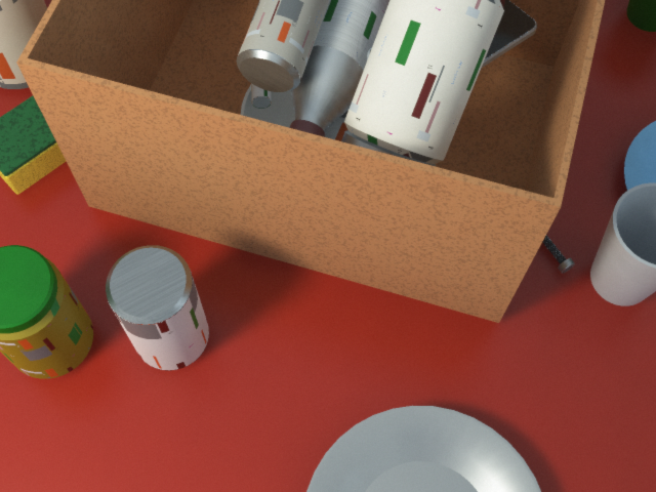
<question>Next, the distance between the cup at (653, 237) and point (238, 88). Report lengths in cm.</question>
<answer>43 cm</answer>
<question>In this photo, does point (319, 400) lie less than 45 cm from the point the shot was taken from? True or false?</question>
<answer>false</answer>
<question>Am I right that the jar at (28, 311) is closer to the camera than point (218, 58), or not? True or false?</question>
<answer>true</answer>
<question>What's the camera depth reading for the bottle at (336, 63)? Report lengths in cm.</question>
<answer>70 cm</answer>
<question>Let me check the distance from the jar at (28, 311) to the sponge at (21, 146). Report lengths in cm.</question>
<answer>22 cm</answer>
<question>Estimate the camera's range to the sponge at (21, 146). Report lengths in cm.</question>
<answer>81 cm</answer>
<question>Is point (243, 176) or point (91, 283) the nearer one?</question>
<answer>point (243, 176)</answer>
